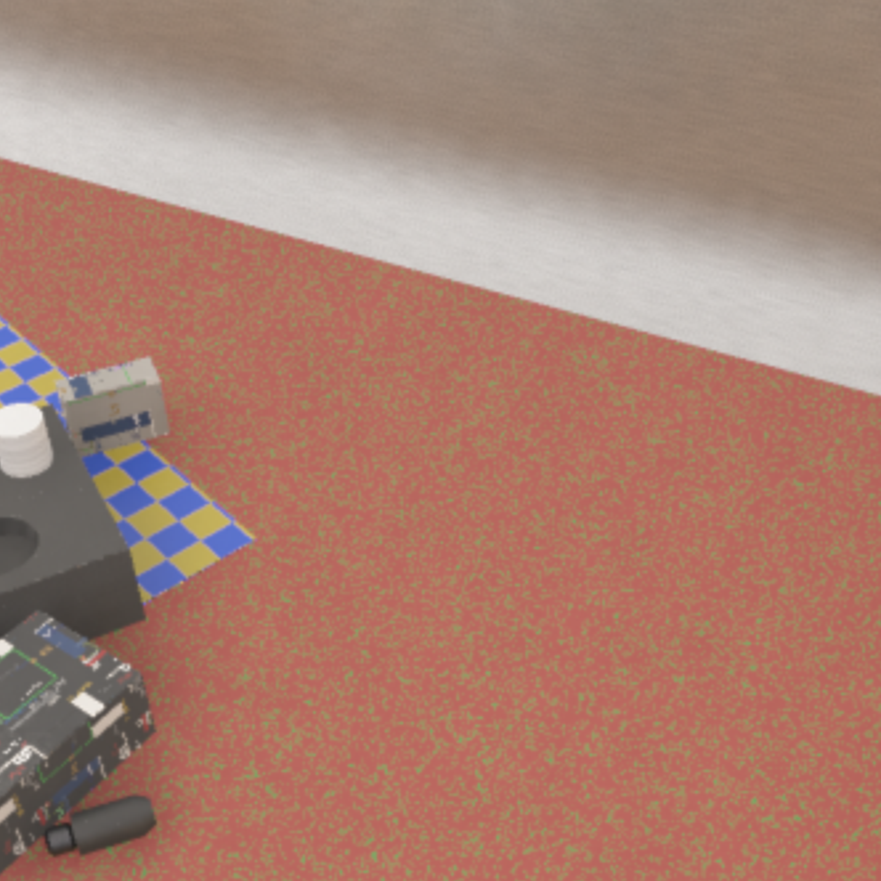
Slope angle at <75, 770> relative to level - 90°
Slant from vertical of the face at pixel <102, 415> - 0°
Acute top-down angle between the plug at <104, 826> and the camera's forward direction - 69°
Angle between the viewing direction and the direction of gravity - 51°
